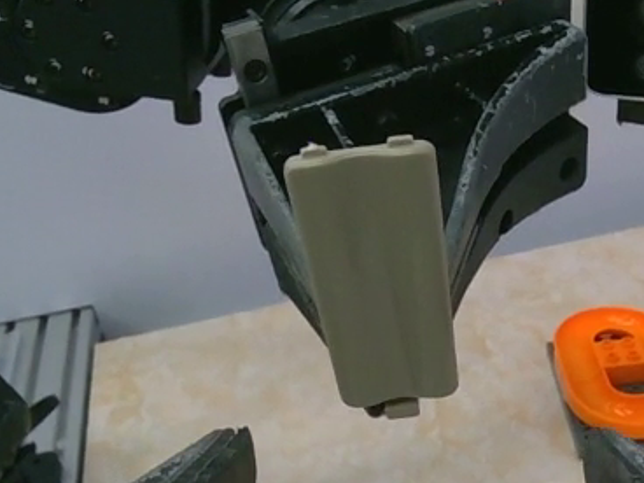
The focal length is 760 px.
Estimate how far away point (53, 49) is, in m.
0.252
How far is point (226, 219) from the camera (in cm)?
72.4
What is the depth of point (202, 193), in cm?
70.0
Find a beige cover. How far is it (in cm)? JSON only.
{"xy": [371, 270], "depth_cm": 14.5}
